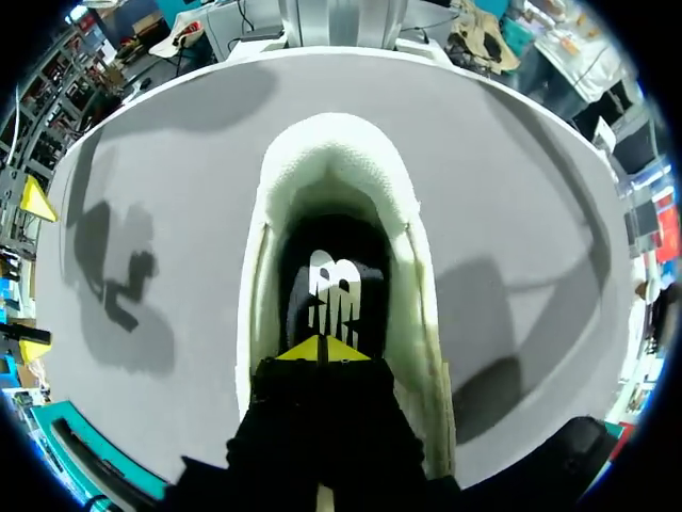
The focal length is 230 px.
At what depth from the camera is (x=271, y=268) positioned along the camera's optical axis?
89mm

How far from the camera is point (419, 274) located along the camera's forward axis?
0.08 meters

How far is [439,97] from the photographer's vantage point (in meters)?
0.20

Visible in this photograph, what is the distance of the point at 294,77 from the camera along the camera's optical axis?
204 millimetres

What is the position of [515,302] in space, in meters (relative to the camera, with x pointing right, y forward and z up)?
(0.174, 0.161, -0.045)

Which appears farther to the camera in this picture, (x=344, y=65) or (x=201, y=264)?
(x=344, y=65)

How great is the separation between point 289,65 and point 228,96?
0.288ft

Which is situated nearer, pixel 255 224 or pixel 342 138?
pixel 342 138

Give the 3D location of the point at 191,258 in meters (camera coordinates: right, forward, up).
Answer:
(-0.124, 0.169, -0.003)

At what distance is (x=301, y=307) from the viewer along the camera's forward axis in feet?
0.39

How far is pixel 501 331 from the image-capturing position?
157mm

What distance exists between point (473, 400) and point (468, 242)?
0.486 ft

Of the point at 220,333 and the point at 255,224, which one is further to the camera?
the point at 220,333

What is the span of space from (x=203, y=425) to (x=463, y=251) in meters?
0.29

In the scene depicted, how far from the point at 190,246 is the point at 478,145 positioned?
1.012 ft

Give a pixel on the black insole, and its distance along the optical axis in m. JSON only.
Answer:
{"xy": [330, 293], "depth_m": 0.118}

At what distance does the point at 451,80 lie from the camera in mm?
210

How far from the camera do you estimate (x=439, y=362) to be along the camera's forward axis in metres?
0.07
